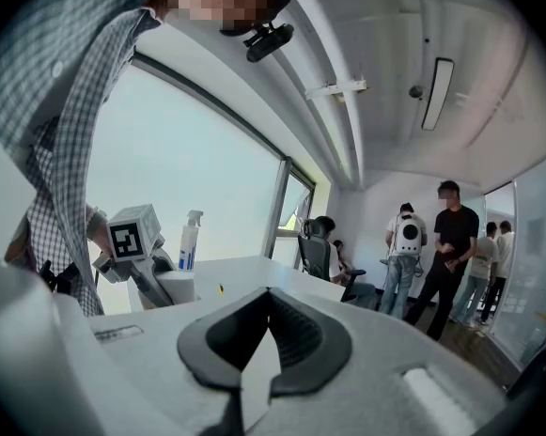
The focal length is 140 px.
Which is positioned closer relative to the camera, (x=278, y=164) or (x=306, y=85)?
(x=306, y=85)

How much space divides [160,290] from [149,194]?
0.721 metres

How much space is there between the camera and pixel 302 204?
2284mm

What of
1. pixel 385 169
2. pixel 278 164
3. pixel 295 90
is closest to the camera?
pixel 295 90

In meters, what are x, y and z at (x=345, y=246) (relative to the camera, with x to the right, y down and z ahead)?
(1.470, 0.587, 2.693)

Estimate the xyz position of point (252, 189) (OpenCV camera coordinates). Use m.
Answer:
(-0.194, -0.269, 1.305)

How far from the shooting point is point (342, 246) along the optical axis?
107.21 inches

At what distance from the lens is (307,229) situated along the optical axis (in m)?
1.293

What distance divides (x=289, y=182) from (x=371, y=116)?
189.7cm

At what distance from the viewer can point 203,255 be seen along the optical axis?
3.278ft

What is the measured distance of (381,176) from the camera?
2.475 meters

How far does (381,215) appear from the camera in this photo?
2.397 meters

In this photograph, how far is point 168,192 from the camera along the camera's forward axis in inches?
29.31

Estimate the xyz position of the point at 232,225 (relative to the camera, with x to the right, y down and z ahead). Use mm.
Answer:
(-347, 70, 1192)

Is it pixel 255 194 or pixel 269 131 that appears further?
pixel 255 194

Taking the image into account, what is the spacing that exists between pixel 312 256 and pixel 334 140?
122.3cm

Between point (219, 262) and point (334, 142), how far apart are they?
5.131 feet

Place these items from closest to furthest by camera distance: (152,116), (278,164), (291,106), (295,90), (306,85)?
1. (152,116)
2. (306,85)
3. (295,90)
4. (291,106)
5. (278,164)

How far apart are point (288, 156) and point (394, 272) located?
1.987 metres

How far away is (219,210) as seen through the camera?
1.062 meters

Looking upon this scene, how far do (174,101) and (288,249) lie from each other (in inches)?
81.84

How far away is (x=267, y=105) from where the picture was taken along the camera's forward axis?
796 mm
